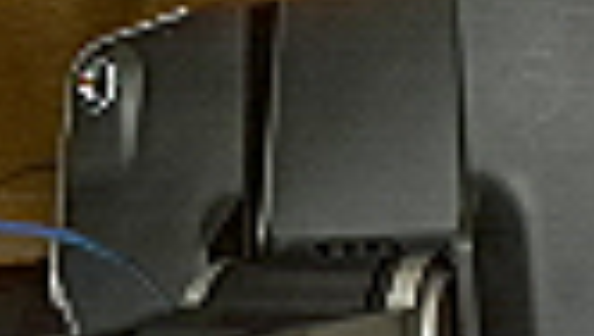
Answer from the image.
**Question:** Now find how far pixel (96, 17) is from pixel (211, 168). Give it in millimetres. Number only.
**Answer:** 526

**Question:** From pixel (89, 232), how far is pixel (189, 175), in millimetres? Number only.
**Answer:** 131

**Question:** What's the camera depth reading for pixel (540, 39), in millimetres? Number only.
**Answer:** 434

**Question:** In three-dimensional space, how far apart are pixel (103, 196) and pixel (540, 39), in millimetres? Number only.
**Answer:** 420

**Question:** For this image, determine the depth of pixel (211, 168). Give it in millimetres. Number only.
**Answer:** 565

